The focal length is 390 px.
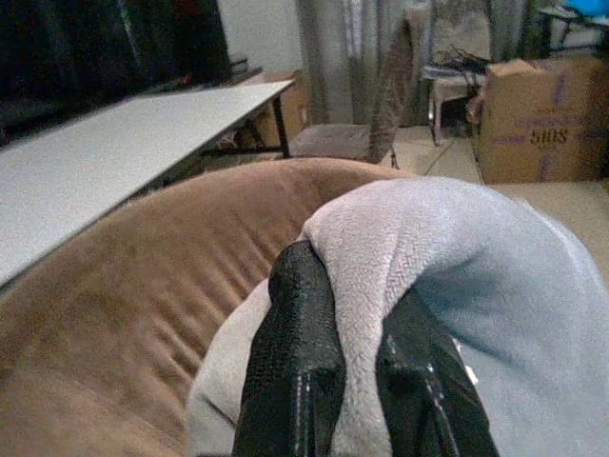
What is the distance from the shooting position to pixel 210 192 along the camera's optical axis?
1.938 feet

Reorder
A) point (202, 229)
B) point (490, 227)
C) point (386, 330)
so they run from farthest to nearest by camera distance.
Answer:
point (202, 229) → point (490, 227) → point (386, 330)

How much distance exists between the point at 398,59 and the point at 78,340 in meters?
1.192

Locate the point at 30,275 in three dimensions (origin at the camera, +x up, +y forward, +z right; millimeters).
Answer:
(-58, 471, -335)

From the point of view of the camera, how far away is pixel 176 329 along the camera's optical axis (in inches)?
19.50

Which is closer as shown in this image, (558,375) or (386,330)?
(386,330)

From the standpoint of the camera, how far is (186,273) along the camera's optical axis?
1.722ft

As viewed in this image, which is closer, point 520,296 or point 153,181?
point 520,296

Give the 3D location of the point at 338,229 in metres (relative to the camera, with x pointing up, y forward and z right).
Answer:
(0.000, 0.078, 0.006)

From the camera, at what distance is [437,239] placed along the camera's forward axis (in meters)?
0.076

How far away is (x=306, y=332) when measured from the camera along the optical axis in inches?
2.43

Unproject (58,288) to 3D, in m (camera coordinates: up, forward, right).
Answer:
(-0.073, 0.464, -0.297)

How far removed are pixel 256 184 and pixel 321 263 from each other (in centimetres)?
55.4

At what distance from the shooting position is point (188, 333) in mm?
500

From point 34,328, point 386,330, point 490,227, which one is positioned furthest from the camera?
point 34,328

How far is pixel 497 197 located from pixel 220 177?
54.7cm

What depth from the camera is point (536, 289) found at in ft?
0.321

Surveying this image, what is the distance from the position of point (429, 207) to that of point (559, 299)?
0.166 ft

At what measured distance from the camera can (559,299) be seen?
0.100 meters

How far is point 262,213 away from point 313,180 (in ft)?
0.317

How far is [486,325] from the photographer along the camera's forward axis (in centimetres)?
9.7

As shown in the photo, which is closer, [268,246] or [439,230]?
[439,230]

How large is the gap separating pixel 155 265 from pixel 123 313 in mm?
72
